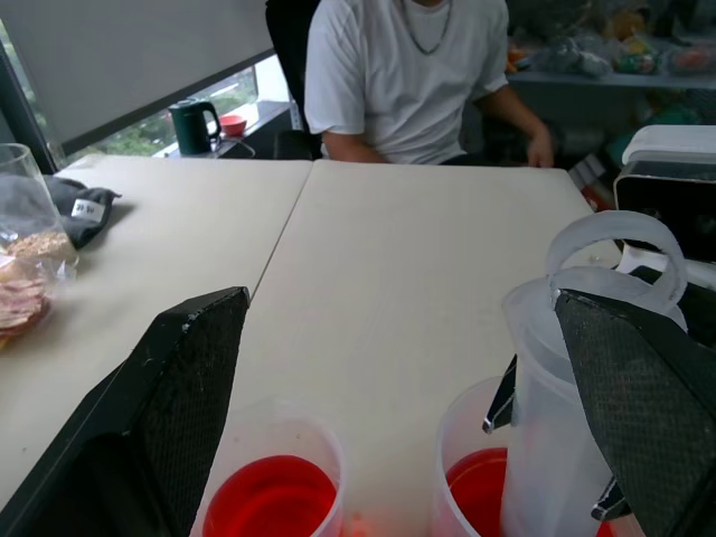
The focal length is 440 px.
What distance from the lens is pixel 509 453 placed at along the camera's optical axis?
0.167 m

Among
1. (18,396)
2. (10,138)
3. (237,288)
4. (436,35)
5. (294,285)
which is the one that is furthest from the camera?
(436,35)

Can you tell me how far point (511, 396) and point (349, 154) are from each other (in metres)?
0.834

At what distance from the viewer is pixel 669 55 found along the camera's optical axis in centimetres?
124.2

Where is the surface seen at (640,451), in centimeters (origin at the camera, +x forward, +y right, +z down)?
(7.1, 4.5, 3.0)

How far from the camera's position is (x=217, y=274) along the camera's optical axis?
446 millimetres

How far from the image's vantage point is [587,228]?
113 millimetres

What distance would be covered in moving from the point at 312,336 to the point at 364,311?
0.054 metres

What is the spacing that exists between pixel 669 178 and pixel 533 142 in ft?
3.330

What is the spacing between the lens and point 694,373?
63mm

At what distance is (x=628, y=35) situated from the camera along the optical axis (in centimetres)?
130.9

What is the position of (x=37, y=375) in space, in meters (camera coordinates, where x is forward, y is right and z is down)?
(0.345, -0.254, 0.084)

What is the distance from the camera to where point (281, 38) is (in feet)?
3.432

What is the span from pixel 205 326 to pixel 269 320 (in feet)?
1.048

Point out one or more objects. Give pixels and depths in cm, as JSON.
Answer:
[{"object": "smaller cup", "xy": [271, 488], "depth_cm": 22.6}, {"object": "white shirt", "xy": [404, 66], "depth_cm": 90.9}]

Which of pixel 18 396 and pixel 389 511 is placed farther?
pixel 18 396

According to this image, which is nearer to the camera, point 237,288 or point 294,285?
point 237,288

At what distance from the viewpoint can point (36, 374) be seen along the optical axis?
34.5 centimetres
